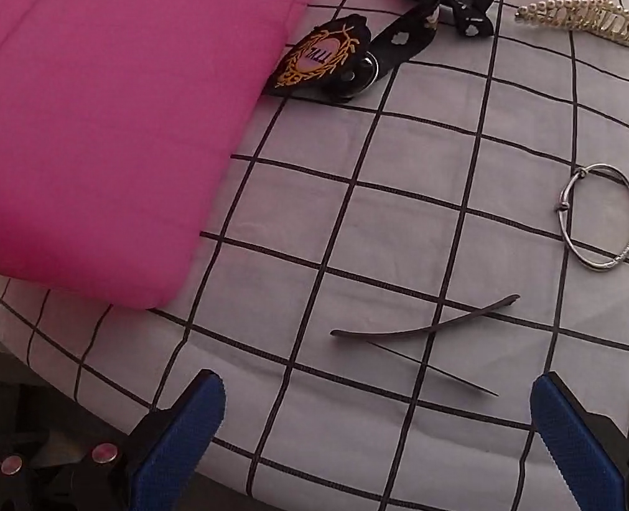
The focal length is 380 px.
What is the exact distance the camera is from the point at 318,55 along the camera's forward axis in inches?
6.99

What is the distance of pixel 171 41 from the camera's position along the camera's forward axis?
0.10 meters

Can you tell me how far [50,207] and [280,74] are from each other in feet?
0.47

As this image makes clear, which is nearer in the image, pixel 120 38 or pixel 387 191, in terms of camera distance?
pixel 120 38

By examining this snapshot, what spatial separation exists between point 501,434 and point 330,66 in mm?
176

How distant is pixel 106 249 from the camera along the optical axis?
0.362 ft

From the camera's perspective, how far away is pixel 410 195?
155mm

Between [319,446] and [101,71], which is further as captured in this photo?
[319,446]

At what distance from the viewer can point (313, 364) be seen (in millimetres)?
141

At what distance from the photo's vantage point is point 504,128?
0.16 m

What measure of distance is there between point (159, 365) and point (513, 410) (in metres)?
0.14

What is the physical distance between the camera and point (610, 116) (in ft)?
0.49

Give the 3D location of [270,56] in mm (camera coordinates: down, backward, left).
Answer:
(-103, -182, 26)

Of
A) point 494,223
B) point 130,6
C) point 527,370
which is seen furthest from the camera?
point 494,223

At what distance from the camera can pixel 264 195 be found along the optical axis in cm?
16.8

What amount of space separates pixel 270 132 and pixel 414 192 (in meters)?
0.07

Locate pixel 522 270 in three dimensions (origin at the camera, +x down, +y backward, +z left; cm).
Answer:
(0.6, -13.6, -8.2)

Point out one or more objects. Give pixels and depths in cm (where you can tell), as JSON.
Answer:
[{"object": "pink bin", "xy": [66, 56]}, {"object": "gold badge", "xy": [320, 55], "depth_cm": 17.6}, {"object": "thin dark hair pin", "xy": [429, 328], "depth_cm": 13.6}, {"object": "small silver bangle", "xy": [598, 215]}]
